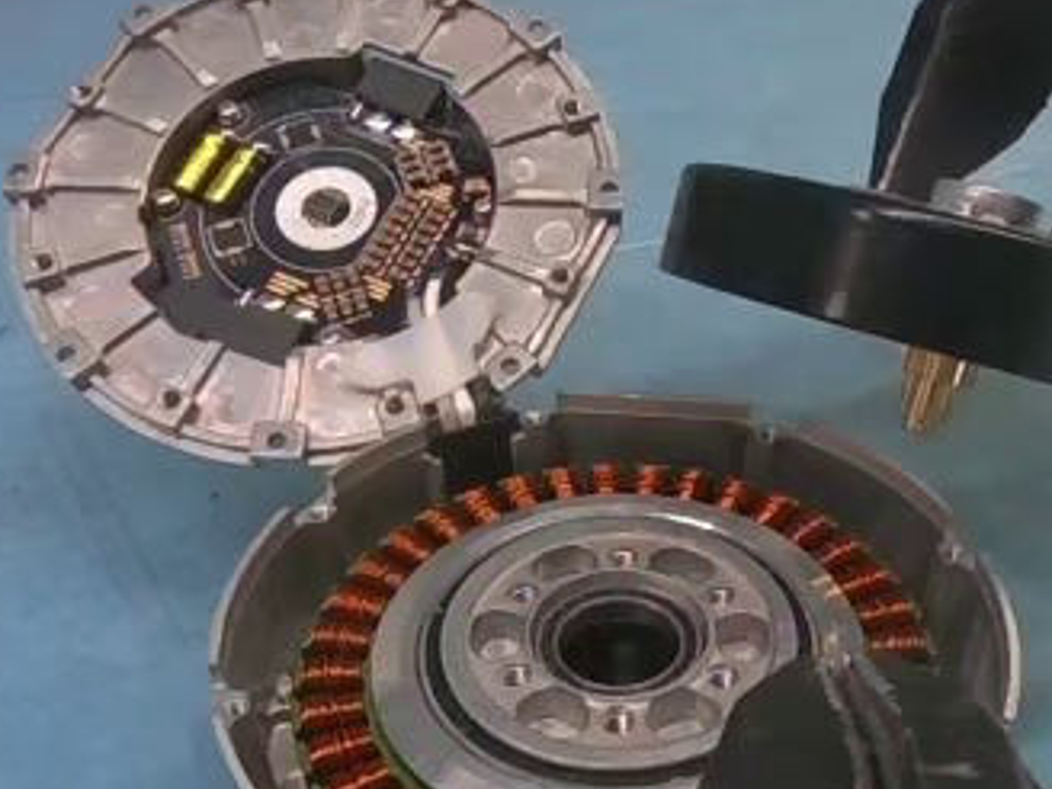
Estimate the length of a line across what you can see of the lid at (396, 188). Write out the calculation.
True size ≈ 9.2 cm
Endpoints: (23, 290), (609, 131)
Size in the image = √((609 − 23)² + (290 − 131)²) = 607 px
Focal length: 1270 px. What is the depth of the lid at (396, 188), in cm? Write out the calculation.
Depth = focal length × true size ÷ size in the image = 1270 × 9.2 ÷ 607 = 19.2 cm
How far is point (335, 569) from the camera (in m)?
0.169
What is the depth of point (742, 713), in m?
0.088
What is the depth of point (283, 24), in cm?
20.4
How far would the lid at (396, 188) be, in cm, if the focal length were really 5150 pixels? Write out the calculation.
Depth = focal length × true size ÷ size in the image = 5150 × 9.2 ÷ 607 = 78.1 cm
